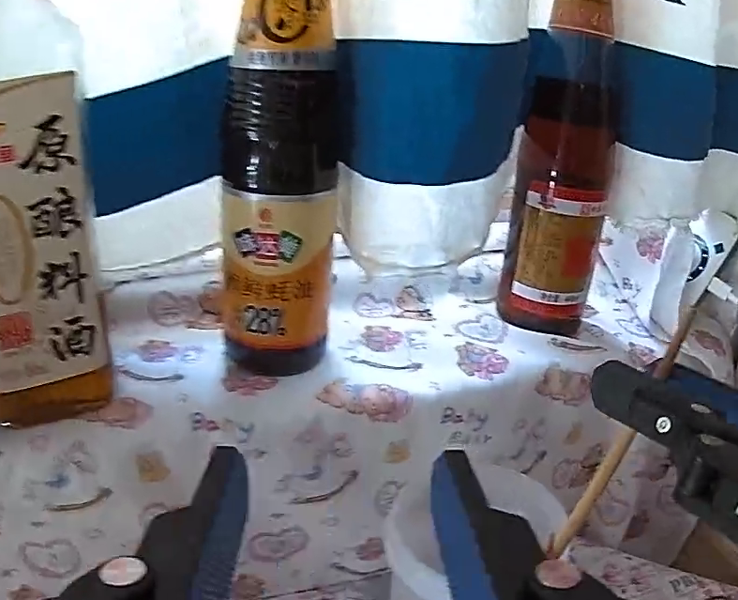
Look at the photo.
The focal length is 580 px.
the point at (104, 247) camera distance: 29.1 cm
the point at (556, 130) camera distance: 32.4 cm
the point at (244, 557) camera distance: 30.3 cm
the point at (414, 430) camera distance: 30.2 cm
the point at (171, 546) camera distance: 8.5 cm
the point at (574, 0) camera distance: 28.9 cm
